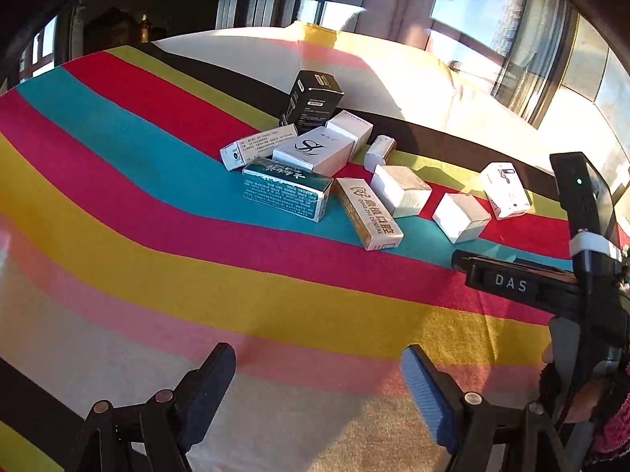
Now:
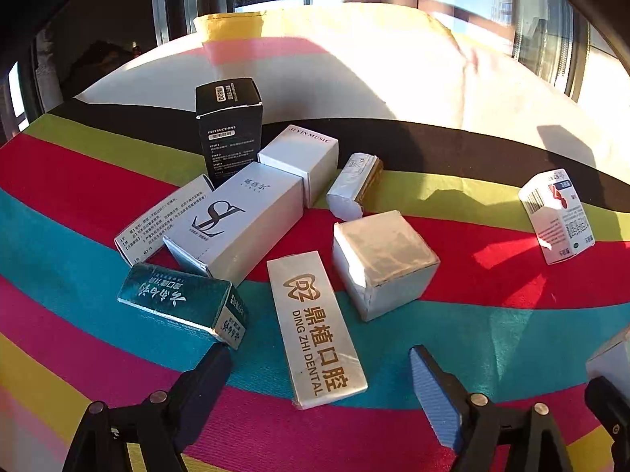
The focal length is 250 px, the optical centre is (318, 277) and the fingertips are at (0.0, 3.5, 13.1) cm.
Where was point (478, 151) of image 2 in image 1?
[453, 147]
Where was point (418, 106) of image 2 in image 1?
[420, 114]
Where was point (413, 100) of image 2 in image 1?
[418, 110]
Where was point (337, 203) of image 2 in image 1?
[371, 159]
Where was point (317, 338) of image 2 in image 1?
[373, 211]
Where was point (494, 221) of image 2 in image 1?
[461, 188]
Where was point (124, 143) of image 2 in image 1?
[208, 89]
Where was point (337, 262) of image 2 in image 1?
[374, 186]
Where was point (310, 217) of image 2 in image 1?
[351, 167]
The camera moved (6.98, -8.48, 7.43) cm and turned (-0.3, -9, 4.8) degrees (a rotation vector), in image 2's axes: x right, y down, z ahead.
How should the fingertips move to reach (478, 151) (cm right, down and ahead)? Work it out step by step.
In image 1: (453, 147)
Lens distortion: too large to triangulate
Depth by eye: about 15.0 cm
Right of the camera: about 12.9 cm
Down from the camera: about -10.1 cm
From the fingertips = (right, down, depth) - fingertips = (12.9, -10.1, 15.0) - (0.0, 3.5, 13.1) = (12.9, -13.6, 1.9) cm
Between the fingers? no
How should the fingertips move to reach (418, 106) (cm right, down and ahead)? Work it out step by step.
In image 1: (420, 114)
Lens distortion: too large to triangulate
Depth by eye: about 14.2 cm
Right of the camera: about 7.5 cm
Down from the camera: about -12.7 cm
From the fingertips = (right, down, depth) - fingertips = (7.5, -12.7, 14.2) - (0.0, 3.5, 13.1) = (7.5, -16.2, 1.1) cm
Between the fingers? no
